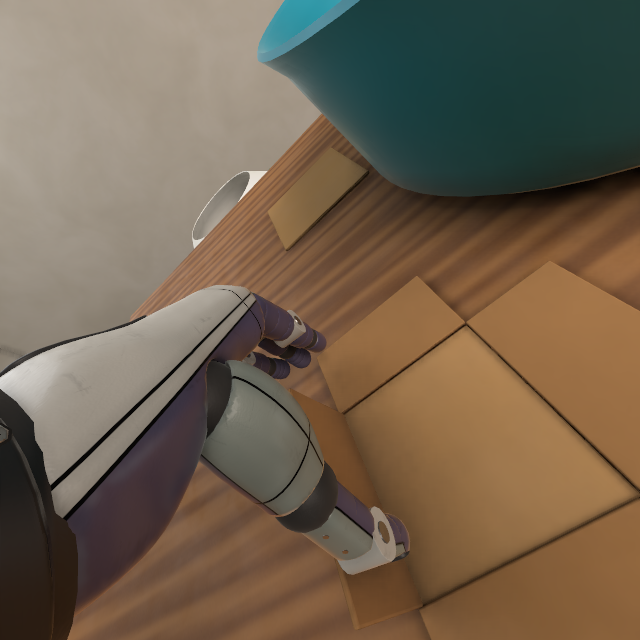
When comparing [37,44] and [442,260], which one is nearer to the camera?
[442,260]

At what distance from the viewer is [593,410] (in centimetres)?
12.8

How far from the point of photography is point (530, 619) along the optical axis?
11.1cm

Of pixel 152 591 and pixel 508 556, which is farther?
pixel 152 591

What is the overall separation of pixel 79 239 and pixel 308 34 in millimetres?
2095

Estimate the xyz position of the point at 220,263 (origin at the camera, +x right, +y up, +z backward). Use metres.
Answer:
(-0.160, 0.091, -0.488)

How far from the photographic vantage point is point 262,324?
119mm

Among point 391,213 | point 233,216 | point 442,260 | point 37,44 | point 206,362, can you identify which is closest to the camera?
point 206,362

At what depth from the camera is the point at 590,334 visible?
0.141 metres

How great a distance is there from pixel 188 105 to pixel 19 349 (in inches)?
74.75

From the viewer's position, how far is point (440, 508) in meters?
0.147

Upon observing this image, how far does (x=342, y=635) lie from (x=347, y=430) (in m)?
0.095

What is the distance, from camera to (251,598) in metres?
0.187

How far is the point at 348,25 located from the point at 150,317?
139 mm

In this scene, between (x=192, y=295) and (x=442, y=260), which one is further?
(x=442, y=260)

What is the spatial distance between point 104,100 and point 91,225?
0.630 metres

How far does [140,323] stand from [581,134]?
0.199m

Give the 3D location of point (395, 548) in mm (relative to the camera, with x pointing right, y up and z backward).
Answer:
(27, -83, -110)

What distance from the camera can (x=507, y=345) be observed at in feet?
0.528

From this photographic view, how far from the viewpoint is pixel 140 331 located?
7.3 cm

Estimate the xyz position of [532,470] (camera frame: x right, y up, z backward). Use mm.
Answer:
(93, -66, -133)

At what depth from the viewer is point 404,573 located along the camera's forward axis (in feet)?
0.451

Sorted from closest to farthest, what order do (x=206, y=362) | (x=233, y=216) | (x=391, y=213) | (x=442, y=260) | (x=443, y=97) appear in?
(x=206, y=362), (x=443, y=97), (x=442, y=260), (x=391, y=213), (x=233, y=216)
